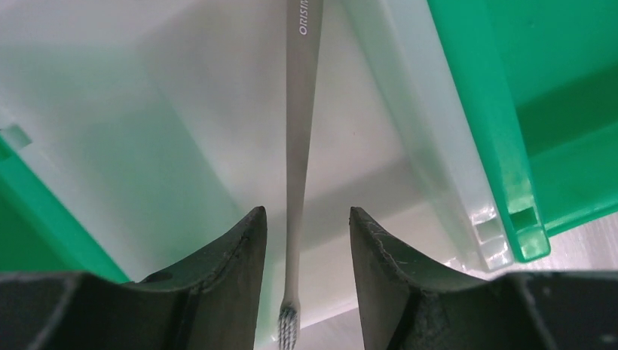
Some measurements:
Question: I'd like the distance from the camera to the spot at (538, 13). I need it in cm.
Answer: 13.9 cm

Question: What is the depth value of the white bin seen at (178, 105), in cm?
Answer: 15.9 cm

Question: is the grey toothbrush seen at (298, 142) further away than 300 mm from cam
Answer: No

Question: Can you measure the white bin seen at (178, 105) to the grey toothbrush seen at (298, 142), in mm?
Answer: 62 mm

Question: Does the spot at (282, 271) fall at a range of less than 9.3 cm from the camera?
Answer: No

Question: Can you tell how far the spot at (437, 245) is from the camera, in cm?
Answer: 18.9 cm

